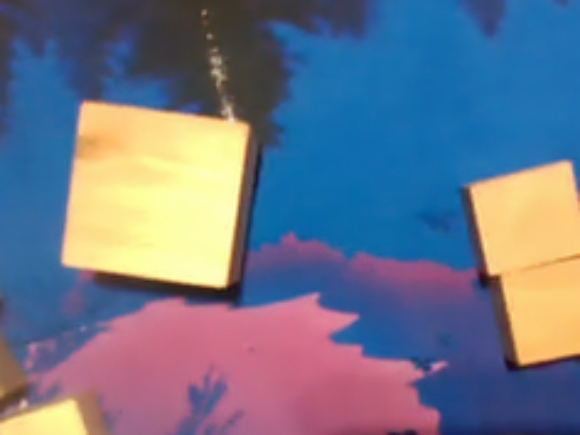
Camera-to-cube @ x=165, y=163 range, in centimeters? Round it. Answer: 33 centimeters
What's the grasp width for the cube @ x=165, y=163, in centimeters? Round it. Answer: 5 centimeters
